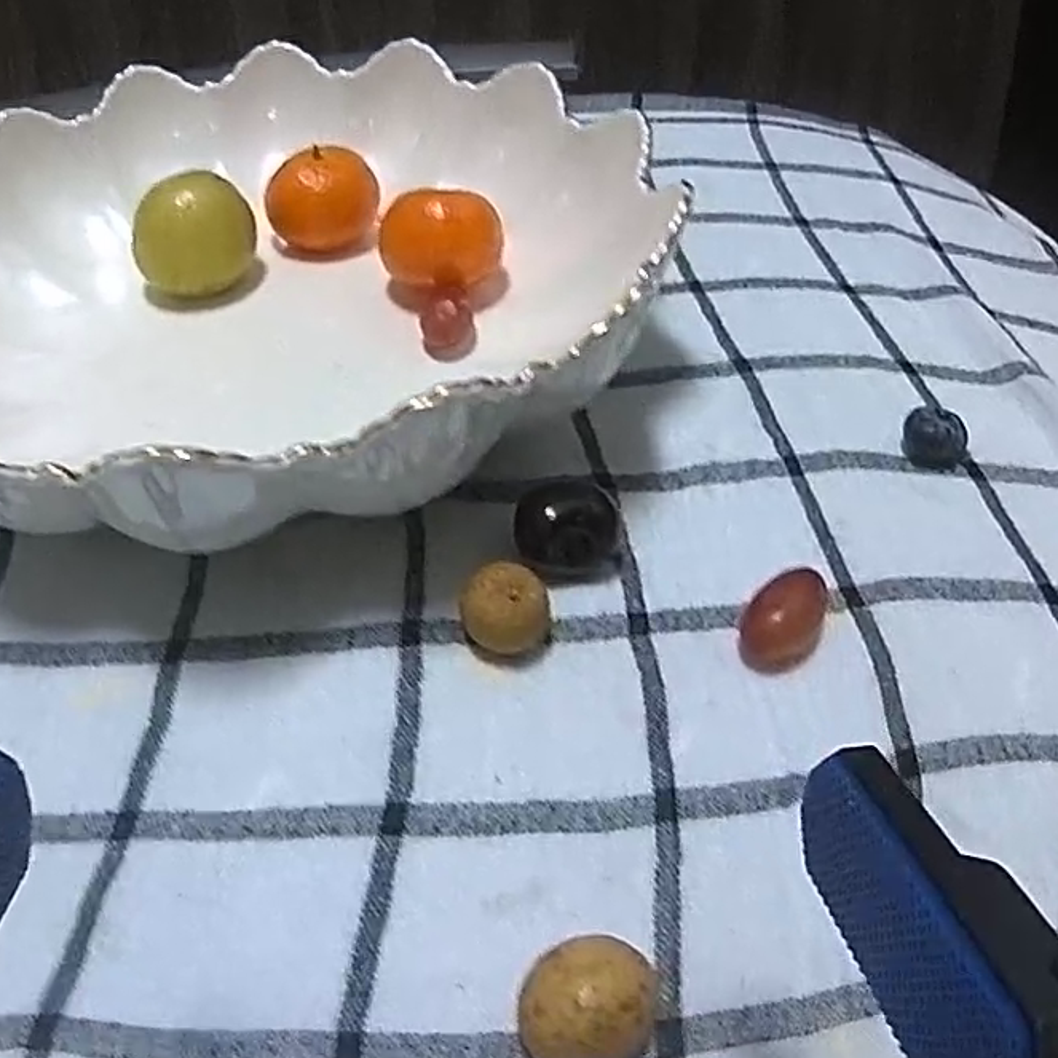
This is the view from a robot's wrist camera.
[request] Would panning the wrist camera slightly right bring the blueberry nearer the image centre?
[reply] yes
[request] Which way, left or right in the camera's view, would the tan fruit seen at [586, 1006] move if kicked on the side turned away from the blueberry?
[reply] right
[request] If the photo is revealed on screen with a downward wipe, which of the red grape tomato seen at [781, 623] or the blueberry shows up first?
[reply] the blueberry
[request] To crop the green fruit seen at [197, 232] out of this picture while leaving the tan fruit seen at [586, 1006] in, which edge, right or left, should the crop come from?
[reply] left
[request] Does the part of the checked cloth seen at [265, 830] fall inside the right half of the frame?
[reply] no
